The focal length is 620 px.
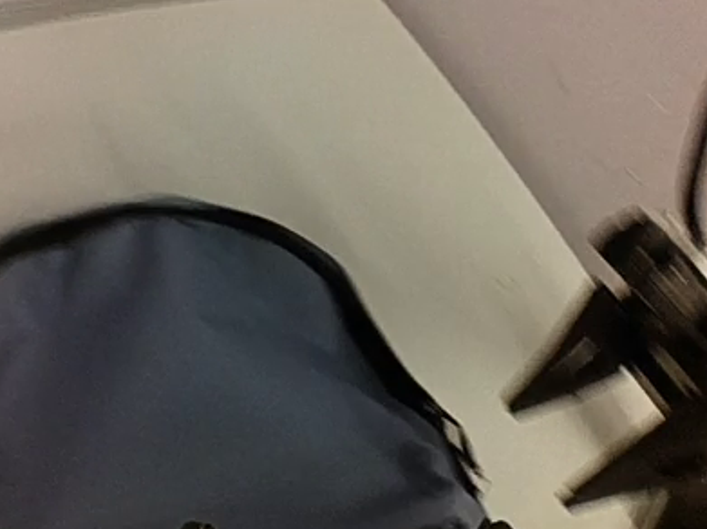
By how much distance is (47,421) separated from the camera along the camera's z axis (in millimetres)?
268

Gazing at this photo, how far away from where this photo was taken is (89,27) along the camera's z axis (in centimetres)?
47.9

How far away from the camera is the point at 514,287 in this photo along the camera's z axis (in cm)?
62.1

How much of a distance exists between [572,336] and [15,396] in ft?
0.91

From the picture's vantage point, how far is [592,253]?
0.73 m

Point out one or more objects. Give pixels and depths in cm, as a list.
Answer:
- student bag (152, 426): 28.9 cm

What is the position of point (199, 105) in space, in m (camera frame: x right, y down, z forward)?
(-0.133, -0.136, 0.507)

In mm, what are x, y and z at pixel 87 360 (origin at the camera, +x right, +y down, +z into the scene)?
(-134, 50, 291)

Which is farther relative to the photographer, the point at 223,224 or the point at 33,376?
the point at 223,224

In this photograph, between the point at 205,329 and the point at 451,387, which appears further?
the point at 451,387

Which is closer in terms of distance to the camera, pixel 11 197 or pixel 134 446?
pixel 134 446

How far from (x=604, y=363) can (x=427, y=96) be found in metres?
0.47

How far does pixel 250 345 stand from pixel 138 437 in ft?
0.25

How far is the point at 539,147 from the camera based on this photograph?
28.65 inches

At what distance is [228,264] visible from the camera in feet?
1.11

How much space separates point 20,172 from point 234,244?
0.18 metres

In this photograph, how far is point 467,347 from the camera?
0.55m

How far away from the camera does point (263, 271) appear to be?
35.1 centimetres
